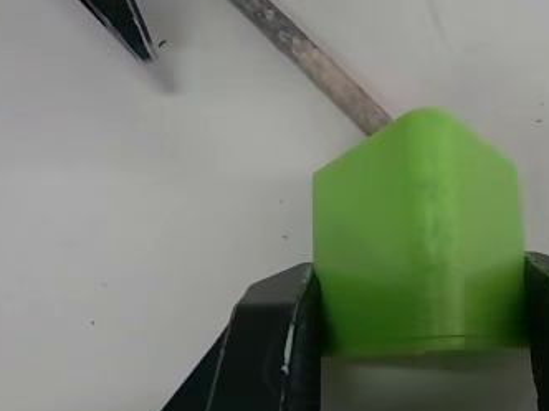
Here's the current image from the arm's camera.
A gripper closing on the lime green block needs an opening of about 1.2 in.
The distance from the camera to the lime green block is 3.0 in.
